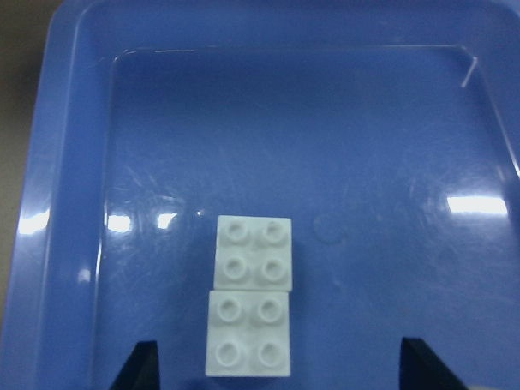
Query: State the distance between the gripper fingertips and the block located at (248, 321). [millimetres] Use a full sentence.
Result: Right now, the block located at (248, 321) is 19 millimetres from the gripper tips.
